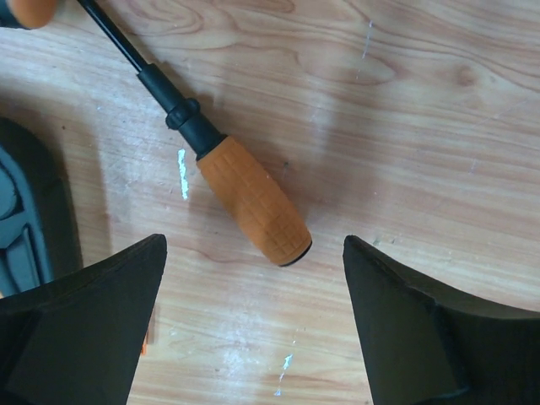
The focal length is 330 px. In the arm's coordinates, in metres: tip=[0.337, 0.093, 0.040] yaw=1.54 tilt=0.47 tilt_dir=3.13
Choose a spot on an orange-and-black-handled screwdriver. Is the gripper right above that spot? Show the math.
Orange-and-black-handled screwdriver: at (250, 194)
Going straight down, the gripper lands at: (253, 243)
Gap right in the image: about -0.001 m
Gap up in the image: about 0.023 m
Image right, in the arm's axes = (cos(yaw), sin(yaw)) = (cos(1.54), sin(1.54)) = (0.031, 1.000)
Image up, in the arm's axes = (-sin(yaw), cos(yaw)) = (-1.000, 0.031)
Move = gap right * image right + gap up * image up = -0.001 * (0.031, 1.000) + 0.023 * (-1.000, 0.031) = (-0.023, 0.000) m
Goal = tip + move = (0.337, 0.093) + (-0.023, 0.000) = (0.314, 0.093) m
Distance to move = sqrt((-0.023)^2 + 0.000^2) = 0.023 m
Lined up (within 0.02 m)? 0.023 >= 0.02, so no
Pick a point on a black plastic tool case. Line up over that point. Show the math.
Black plastic tool case: at (40, 252)
Going straight down, the gripper lands at: (253, 243)
Gap right in the image: about -0.094 m
Gap up in the image: about -0.003 m
Image right, in the arm's axes = (cos(yaw), sin(yaw)) = (cos(1.54), sin(1.54)) = (0.031, 1.000)
Image up, in the arm's axes = (-sin(yaw), cos(yaw)) = (-1.000, 0.031)
Move = gap right * image right + gap up * image up = -0.094 * (0.031, 1.000) + (-0.003) * (-1.000, 0.031) = (0.000, -0.094) m
Goal = tip + move = (0.337, 0.093) + (0.000, -0.094) = (0.337, -0.001) m
Distance to move = sqrt(0.000^2 + (-0.094)^2) = 0.094 m
Already lined up (within 0.02 m)? 0.094 >= 0.02, so no
